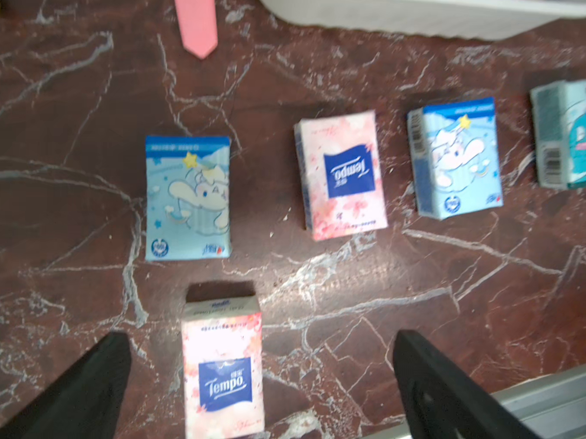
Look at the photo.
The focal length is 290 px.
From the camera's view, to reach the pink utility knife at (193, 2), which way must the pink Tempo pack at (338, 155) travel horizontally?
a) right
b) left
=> b)
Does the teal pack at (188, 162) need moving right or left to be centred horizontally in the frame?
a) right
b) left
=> a)
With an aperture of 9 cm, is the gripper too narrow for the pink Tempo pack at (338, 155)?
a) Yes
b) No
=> b)
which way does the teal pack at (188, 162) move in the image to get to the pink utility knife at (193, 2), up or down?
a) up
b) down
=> a)
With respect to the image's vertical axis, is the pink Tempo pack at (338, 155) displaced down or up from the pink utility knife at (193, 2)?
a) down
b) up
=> a)
